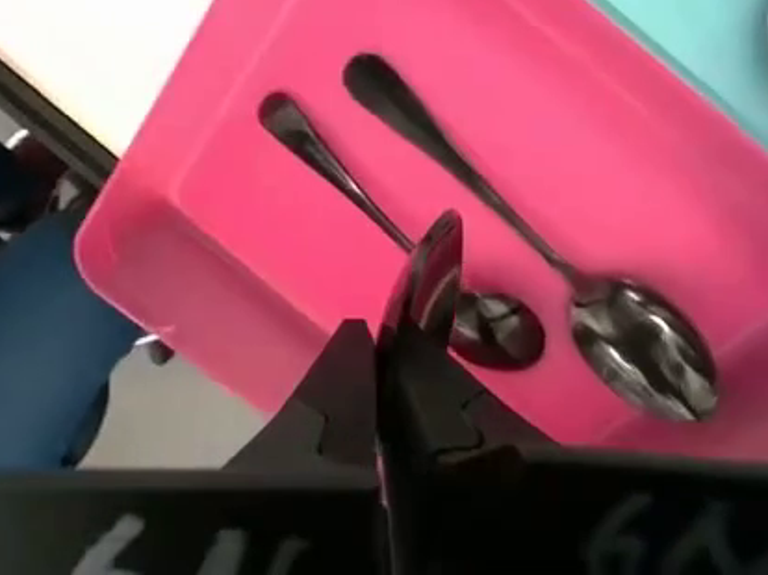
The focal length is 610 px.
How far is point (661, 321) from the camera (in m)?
0.238
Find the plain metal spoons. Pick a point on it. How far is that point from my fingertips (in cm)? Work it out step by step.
Where the fingertips would meet: at (356, 346), depth ≈ 10.9 cm
Plain metal spoons: at (609, 319), depth ≈ 25.1 cm
Ahead = object depth - fingertip depth = 25.1 - 10.9 = 14.2 cm
Right of the fingertips ≈ 12.0 cm
Down from the fingertips ≈ 1.3 cm
Distance = √(ahead² + right² + down²) = √(14.2² + 12.0² + 1.3²) = 18.6 cm
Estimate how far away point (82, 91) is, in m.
0.286
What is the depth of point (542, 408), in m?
0.288
